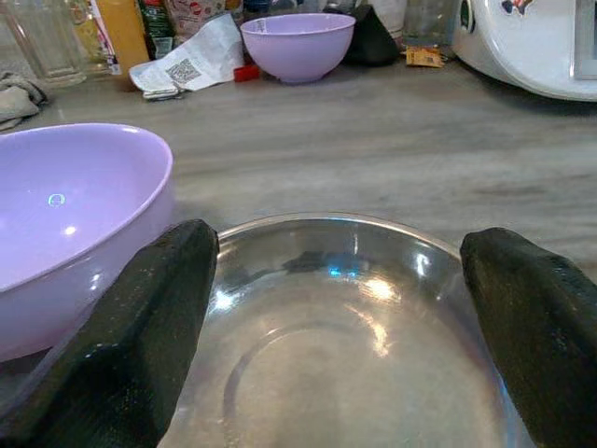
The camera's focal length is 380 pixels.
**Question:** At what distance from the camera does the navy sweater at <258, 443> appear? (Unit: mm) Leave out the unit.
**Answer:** no navy sweater in view

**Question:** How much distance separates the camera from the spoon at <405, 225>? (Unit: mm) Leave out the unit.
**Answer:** no spoon in view

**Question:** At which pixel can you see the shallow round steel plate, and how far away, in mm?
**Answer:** <344, 335>, 160 mm

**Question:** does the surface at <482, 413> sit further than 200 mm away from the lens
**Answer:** no

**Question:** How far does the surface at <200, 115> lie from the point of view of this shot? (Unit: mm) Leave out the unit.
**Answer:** 400

